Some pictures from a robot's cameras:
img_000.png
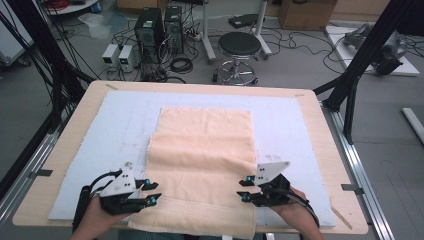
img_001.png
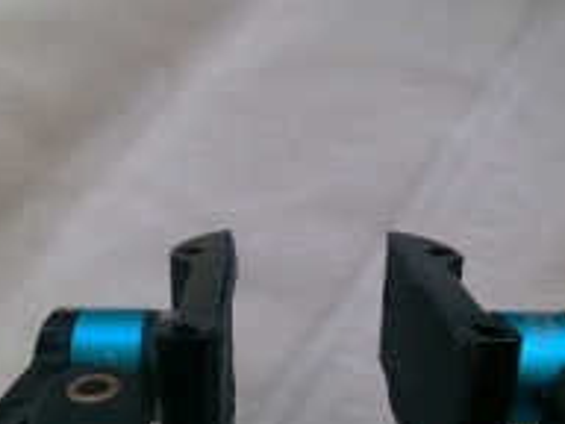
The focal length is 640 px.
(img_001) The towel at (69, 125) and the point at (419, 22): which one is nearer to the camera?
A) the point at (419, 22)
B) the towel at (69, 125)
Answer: B
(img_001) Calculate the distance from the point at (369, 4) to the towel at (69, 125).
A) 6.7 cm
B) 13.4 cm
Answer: B
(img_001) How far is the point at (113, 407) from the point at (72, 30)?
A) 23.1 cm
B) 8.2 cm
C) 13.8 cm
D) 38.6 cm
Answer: A
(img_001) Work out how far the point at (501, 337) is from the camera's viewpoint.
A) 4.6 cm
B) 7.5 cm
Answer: B
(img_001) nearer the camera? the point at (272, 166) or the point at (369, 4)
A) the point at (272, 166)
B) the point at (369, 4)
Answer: A
